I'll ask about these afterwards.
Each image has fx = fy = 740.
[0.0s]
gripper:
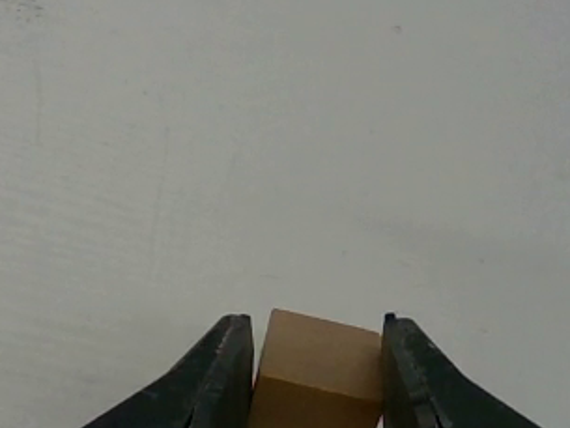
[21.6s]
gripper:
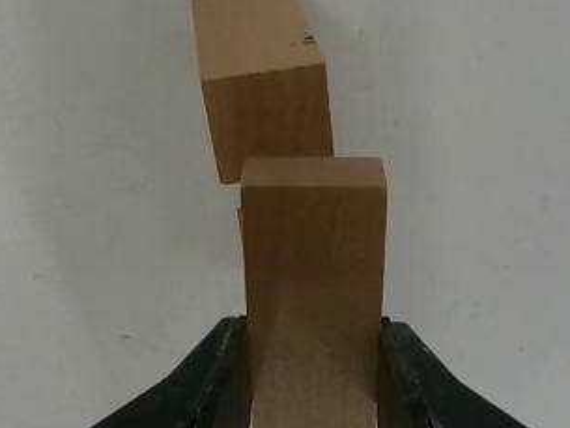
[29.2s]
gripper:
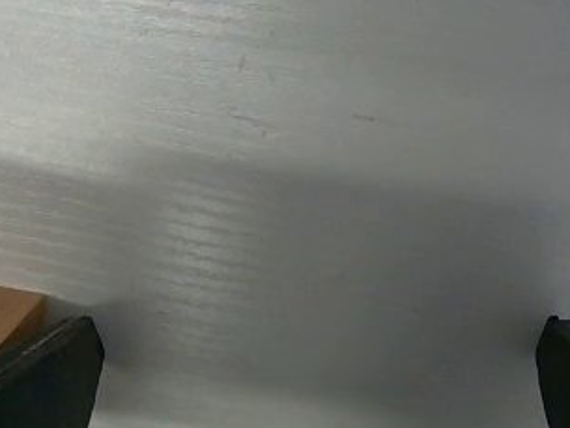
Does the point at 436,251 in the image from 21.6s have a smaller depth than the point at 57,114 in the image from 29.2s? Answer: No.
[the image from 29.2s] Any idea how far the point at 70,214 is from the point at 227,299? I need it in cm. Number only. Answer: 3.5
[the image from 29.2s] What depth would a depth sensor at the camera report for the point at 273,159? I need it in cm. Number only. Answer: 13.9
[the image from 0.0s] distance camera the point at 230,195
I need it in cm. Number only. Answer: 22.1
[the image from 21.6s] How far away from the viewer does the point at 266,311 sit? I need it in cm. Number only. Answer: 13.3
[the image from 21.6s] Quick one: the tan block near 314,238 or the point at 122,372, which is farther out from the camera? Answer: point at 122,372
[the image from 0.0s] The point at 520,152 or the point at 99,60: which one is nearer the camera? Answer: point at 99,60
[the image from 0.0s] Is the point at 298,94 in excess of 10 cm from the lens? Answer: Yes.
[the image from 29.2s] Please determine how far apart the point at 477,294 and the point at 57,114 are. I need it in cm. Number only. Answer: 8.8
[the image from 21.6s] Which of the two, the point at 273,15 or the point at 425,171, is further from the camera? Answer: point at 425,171
